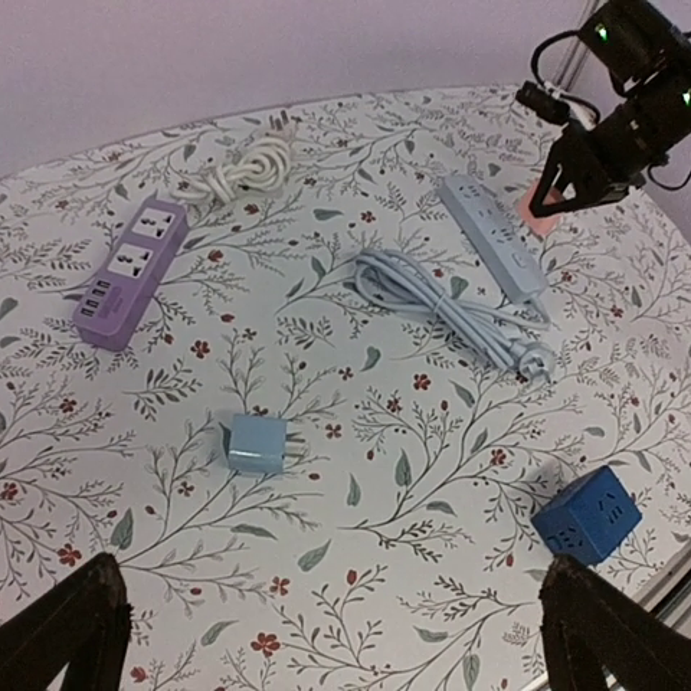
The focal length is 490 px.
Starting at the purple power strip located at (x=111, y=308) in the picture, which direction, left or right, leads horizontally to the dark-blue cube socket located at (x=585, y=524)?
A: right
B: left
A
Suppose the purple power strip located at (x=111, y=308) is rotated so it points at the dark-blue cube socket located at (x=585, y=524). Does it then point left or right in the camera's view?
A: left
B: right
B
